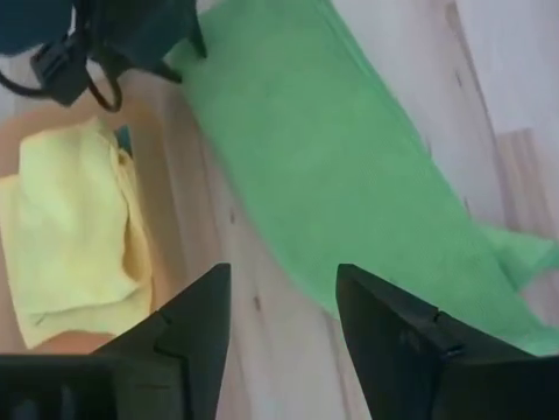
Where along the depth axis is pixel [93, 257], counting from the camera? 0.298 metres.
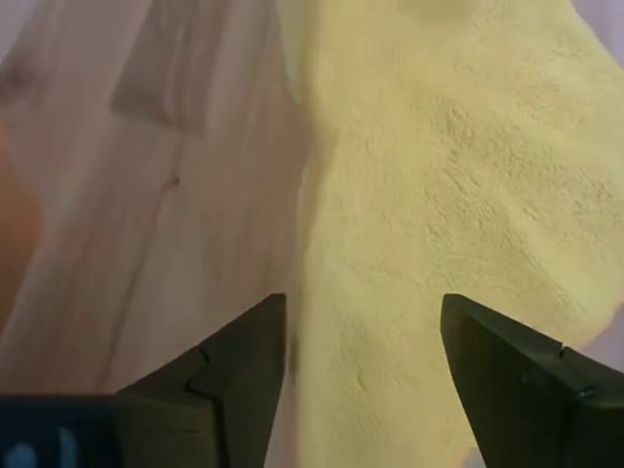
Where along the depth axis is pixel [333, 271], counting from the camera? 0.173 metres.
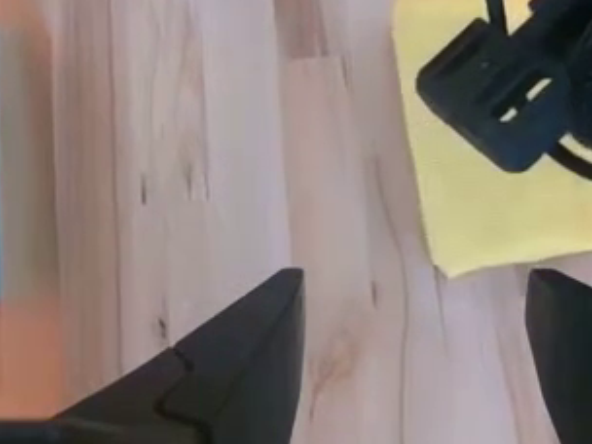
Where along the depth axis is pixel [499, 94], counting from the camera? 0.190 metres.
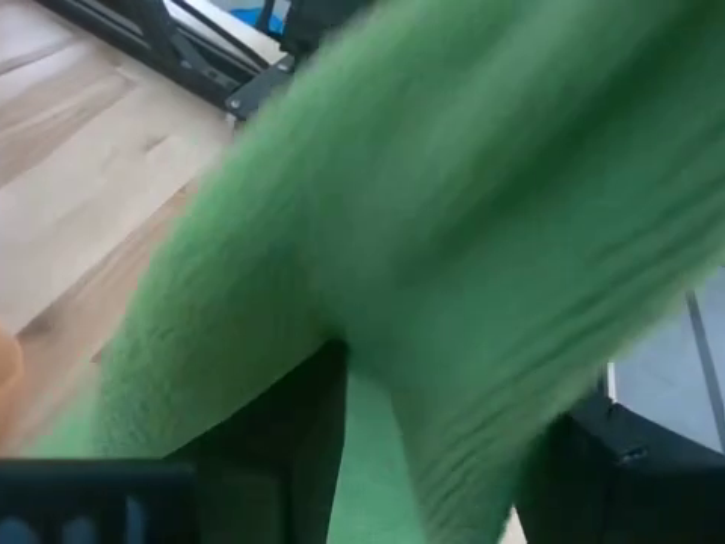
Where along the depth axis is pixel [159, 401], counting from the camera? 0.099 metres.
